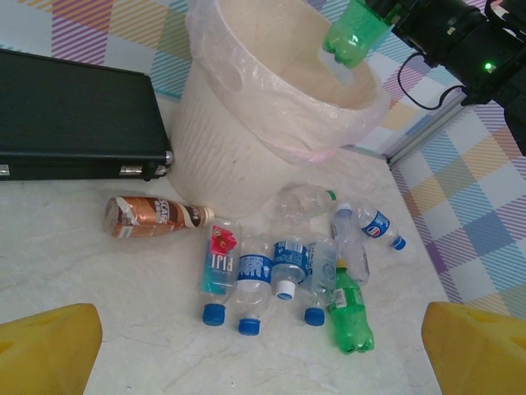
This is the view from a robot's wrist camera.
Moving sideways, through which edge could the blurred green yellow-capped bottle at column 353, row 33 leave the frame after the shorter trip: left or right?
Right

If I nudge the blurred green yellow-capped bottle at column 353, row 33 closer to the brown bottle at column 156, row 216, which way does it travel in the photo, right or left?
Left

Suppose a hand presses on the camera-view left side of the brown bottle at column 156, row 216 and shoves it sideways; will the brown bottle at column 156, row 216 go toward the gripper or away from the gripper?
Toward the gripper

